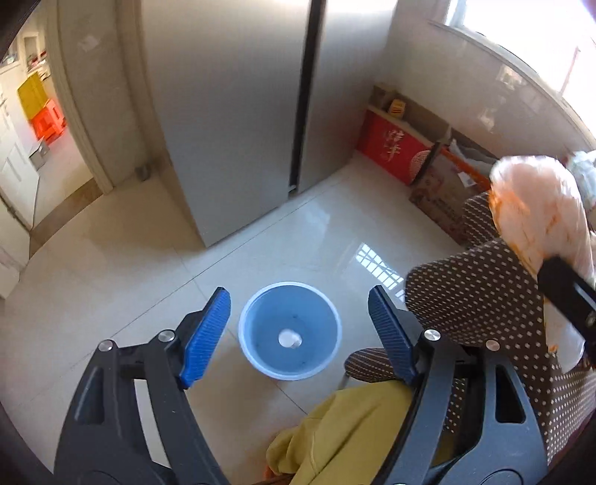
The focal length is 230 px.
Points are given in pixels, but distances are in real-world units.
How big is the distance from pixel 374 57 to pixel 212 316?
99.7cm

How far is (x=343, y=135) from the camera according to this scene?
97.5 centimetres

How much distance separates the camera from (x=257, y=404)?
59.3 cm

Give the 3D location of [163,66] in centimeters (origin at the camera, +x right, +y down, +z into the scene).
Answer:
(-25.9, -31.6, 29.5)

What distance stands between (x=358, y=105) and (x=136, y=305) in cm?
124.6

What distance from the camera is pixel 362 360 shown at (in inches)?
17.43

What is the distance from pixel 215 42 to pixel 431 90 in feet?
3.721

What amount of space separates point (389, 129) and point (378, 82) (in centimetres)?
32.7

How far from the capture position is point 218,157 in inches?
22.97

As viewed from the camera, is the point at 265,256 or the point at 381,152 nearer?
the point at 265,256

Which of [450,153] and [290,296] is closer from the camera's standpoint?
[290,296]

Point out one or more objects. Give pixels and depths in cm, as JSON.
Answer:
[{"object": "dotted tablecloth", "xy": [480, 294], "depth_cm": 20.8}, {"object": "cream tiled floor", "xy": [123, 261], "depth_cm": 80.4}, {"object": "blue bin", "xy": [260, 337], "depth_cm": 68.1}]

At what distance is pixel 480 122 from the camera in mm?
814

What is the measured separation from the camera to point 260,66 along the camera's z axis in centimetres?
44.5

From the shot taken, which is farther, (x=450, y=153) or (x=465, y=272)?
(x=450, y=153)

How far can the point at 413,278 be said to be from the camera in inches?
13.91

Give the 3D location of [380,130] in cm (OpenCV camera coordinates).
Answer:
(44.1, -55.3, 111.5)

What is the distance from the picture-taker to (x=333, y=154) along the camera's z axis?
102.4cm
